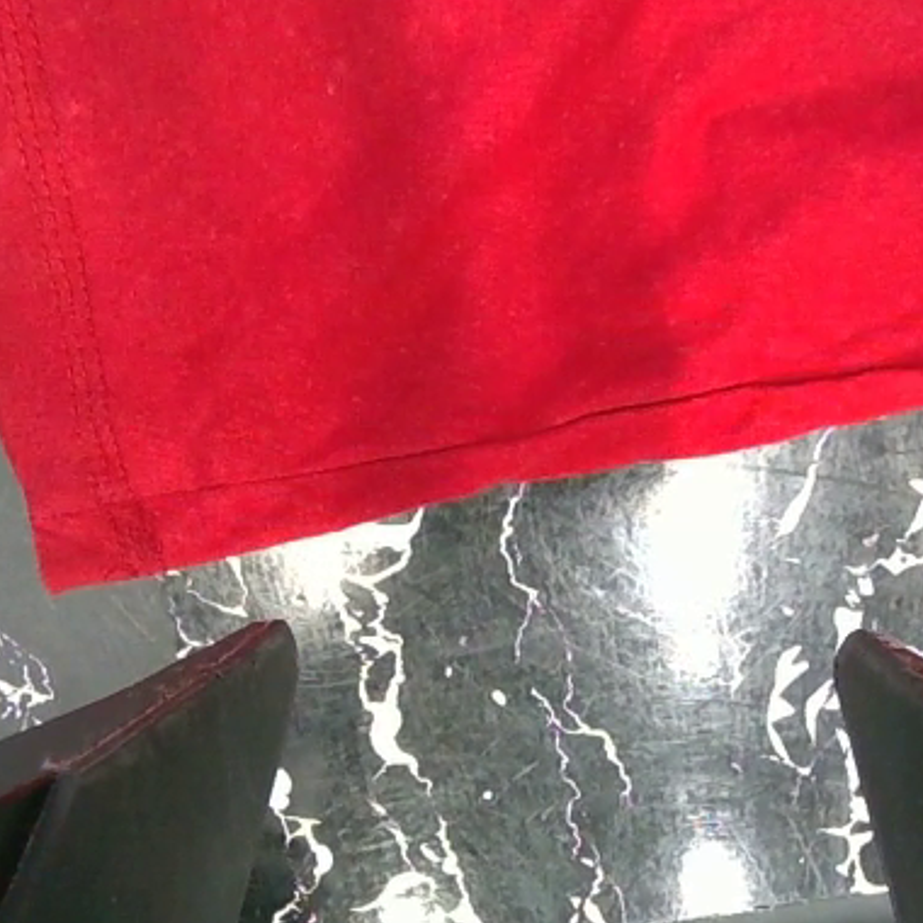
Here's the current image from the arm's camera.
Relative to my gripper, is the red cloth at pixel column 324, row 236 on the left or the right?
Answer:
Left.
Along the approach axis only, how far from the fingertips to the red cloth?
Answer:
3.9 inches.
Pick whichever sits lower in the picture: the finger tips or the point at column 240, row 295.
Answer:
The finger tips.
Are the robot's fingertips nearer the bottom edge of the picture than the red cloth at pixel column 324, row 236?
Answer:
Yes.
